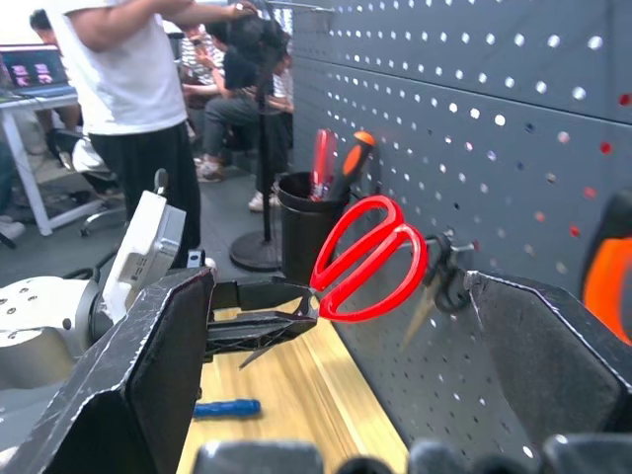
1. Distance from camera: which is greater, the surface at 594,412 or the slim blue-handled screwdriver at 225,406?
The slim blue-handled screwdriver at 225,406.
2. What's the additional depth of the surface at 358,86 compared with the surface at 559,93?
Approx. 22.2 centimetres.
3. please estimate depth for the surface at 474,200
Approx. 28.9 centimetres.
4. Now determine: the surface at 346,110 or the surface at 427,133, which is farther from the camera?
The surface at 346,110.
5. What is the distance between the camera and the surface at 373,136?
Approx. 42.3 centimetres.
6. Calculate the distance from the surface at 474,200 to the slim blue-handled screwdriver at 225,406.
Approx. 36.3 centimetres.
7. What's the length of the vector from the surface at 373,136 to the surface at 559,93?
Approx. 22.2 centimetres.
